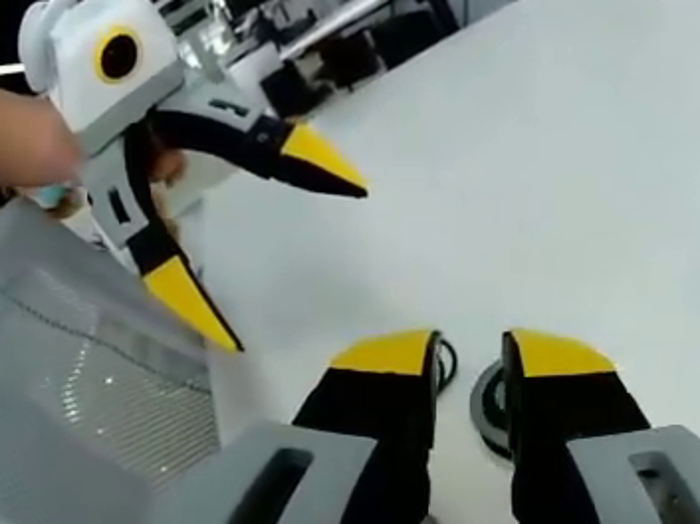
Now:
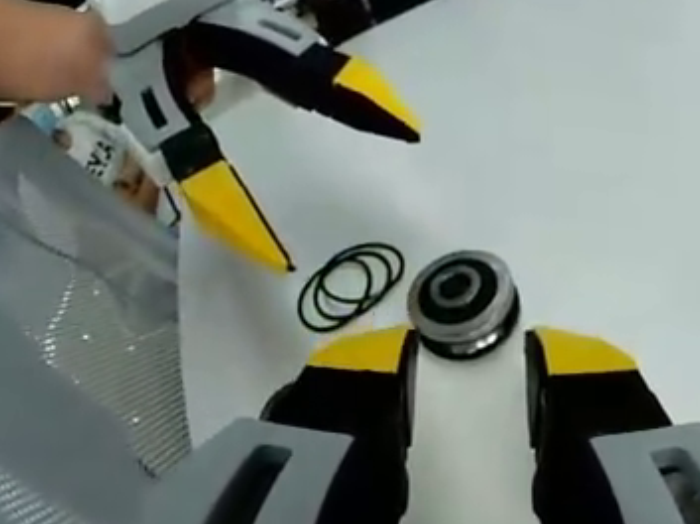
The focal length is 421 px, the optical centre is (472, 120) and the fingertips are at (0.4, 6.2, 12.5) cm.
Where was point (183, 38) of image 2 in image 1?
[147, 124]
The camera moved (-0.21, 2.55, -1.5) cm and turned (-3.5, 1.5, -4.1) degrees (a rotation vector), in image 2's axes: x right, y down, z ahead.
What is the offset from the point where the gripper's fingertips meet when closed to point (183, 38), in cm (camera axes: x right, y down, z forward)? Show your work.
Match in image 1: (147, 124)
Lens distortion: too large to triangulate
Estimated depth ≈ 17.5 cm
Right of the camera ≈ -14.7 cm
Down from the camera ≈ -4.2 cm
Offset = (right, down, depth) − fingertips = (-14.7, -4.2, 17.5) − (0.4, 6.2, 12.5) = (-15.1, -10.4, 5.0) cm
If I closed now, would that point be between the fingertips? no
